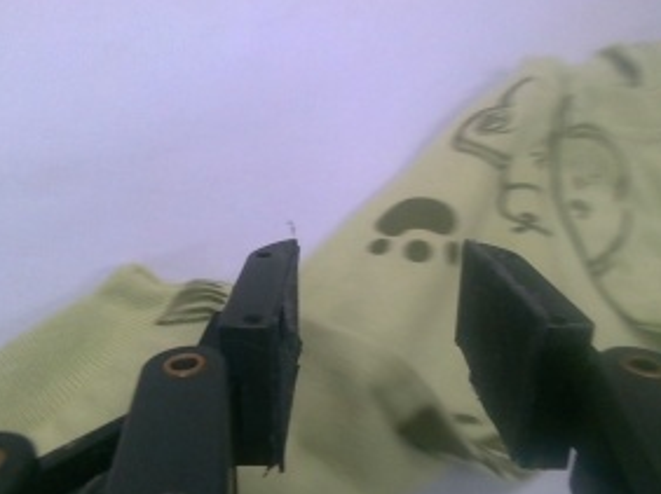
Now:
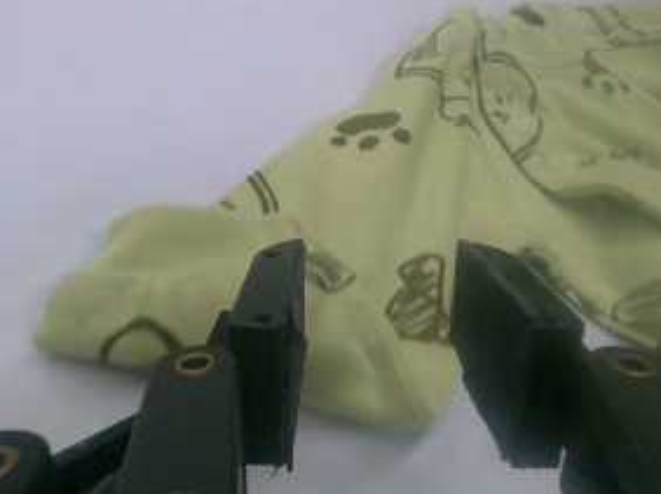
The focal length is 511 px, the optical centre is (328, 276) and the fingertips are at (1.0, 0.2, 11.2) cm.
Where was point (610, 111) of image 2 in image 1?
out of view
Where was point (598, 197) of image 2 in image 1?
out of view
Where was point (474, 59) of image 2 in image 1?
[552, 133]
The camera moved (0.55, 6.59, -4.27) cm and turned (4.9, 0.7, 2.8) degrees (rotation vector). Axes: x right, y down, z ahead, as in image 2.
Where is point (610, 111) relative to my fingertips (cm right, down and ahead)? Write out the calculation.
Match in image 1: out of view, so can't triangulate
Depth ≈ 24.4 cm
Right of the camera ≈ 13.6 cm
Down from the camera ≈ -8.0 cm
From the fingertips = (right, down, depth) - fingertips = (13.6, -8.0, 24.4) - (1.0, 0.2, 11.2) = (12.6, -8.2, 13.2) cm
Would the fingertips close on that exact spot? no
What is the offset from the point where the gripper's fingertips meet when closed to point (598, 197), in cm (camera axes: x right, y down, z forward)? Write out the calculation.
Match in image 1: out of view, so can't triangulate
Depth ≈ 20.4 cm
Right of the camera = (x - centre x) × depth / focal length = (598 - 328) × 20.4 / 511 = 10.8 cm
Down from the camera = (y - centre y) × depth / focal length = (197 - 276) × 20.4 / 511 = -3.2 cm
From the fingertips = (right, down, depth) - fingertips = (10.8, -3.2, 20.4) - (1.0, 0.2, 11.2) = (9.8, -3.4, 9.2) cm
Would the fingertips close on that exact spot? no
